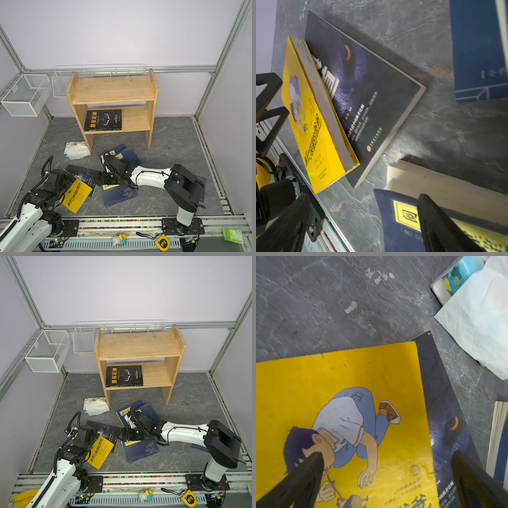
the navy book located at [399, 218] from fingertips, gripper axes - Right by 3 centimetres, down by 4 centimetres, forward by 1 centimetre
